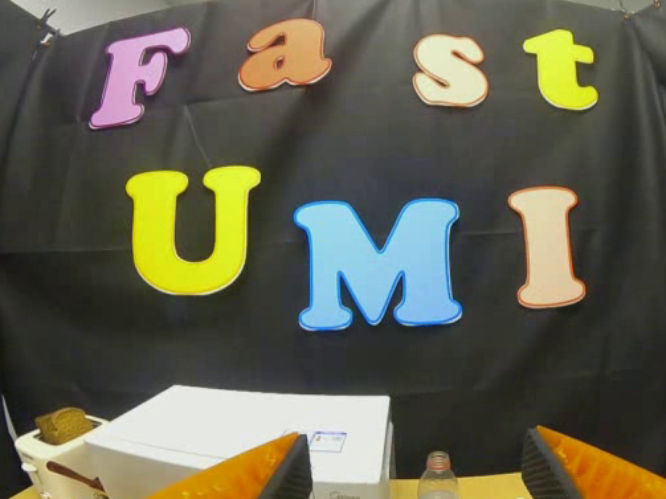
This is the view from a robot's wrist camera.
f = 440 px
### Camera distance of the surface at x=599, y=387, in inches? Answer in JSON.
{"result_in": 29.9}

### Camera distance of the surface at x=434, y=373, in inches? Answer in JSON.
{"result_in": 32.9}

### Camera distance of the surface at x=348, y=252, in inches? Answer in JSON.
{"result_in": 35.0}

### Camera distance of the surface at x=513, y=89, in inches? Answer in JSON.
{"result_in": 35.0}

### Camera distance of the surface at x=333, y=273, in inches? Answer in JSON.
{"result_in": 35.0}

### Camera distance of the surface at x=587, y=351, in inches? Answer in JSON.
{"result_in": 30.6}

